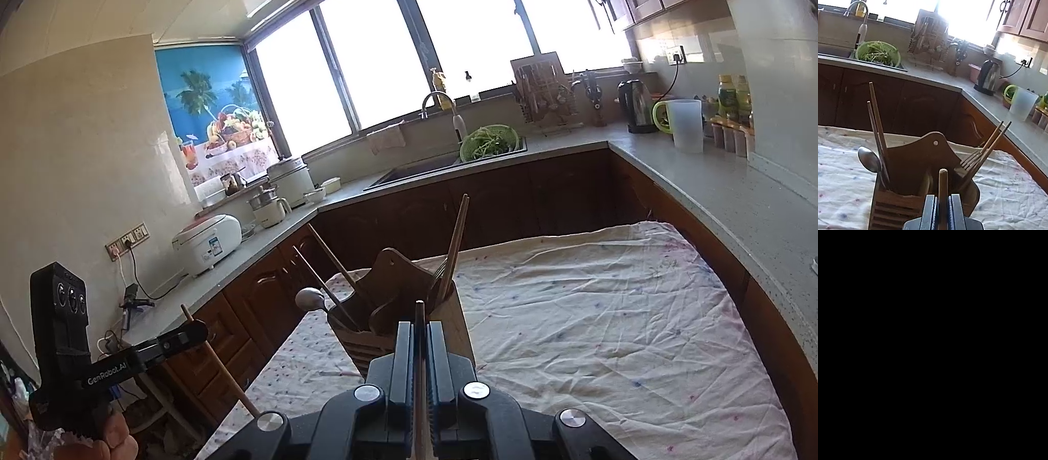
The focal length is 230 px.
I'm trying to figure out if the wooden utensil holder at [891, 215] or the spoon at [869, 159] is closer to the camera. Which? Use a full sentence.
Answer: Between the wooden utensil holder at [891, 215] and the spoon at [869, 159], the one more in the foreground is the spoon.
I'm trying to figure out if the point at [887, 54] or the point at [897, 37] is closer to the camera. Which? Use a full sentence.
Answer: Between the point at [887, 54] and the point at [897, 37], the one more in the foreground is the point at [887, 54].
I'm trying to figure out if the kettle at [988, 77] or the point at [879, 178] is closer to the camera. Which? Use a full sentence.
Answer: Between the kettle at [988, 77] and the point at [879, 178], the one more in the foreground is the point at [879, 178].
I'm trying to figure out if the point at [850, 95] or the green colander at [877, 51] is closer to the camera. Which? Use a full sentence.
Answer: Between the point at [850, 95] and the green colander at [877, 51], the one more in the foreground is the point at [850, 95].
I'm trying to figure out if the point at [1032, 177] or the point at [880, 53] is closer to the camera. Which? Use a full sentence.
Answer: Between the point at [1032, 177] and the point at [880, 53], the one more in the foreground is the point at [1032, 177].
